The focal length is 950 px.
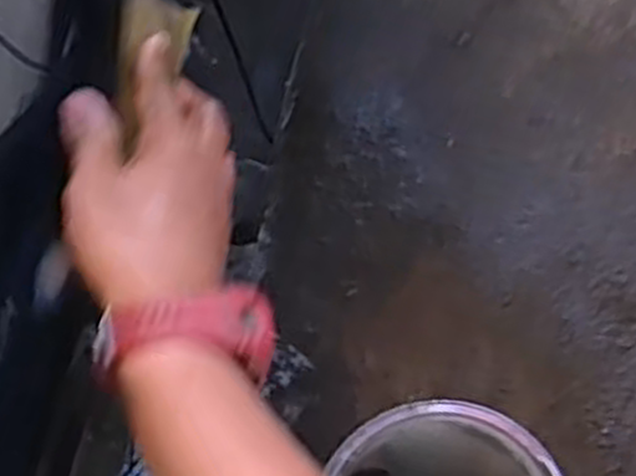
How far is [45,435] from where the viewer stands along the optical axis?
56.2cm

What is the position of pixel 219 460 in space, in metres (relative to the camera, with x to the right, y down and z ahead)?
(-0.038, 0.090, 0.387)

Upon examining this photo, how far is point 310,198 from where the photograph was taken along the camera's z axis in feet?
4.797

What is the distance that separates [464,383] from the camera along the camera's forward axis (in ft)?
4.470

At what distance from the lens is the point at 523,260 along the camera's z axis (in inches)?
55.34

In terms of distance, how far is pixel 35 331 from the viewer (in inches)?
22.18

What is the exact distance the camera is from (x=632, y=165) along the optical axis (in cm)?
143.9

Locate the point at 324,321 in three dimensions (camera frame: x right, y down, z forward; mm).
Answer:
(13, 126, 1420)

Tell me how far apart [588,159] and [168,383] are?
3.774 feet

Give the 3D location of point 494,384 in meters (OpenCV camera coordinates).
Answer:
(0.261, 0.215, 1.360)

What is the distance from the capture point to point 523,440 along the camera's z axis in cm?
107.9

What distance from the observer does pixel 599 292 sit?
140.1 cm

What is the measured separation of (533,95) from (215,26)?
879 mm

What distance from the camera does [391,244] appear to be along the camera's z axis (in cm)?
142.3
